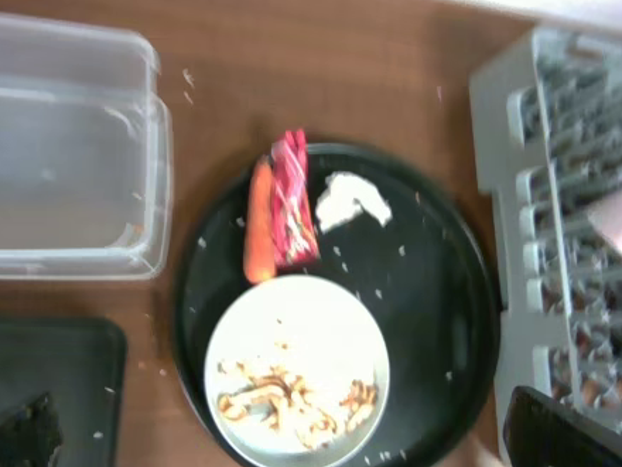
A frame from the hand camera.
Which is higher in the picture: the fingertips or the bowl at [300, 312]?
the bowl at [300, 312]
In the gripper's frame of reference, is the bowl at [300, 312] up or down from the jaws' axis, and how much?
18.7 cm down
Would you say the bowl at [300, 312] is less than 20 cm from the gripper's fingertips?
no
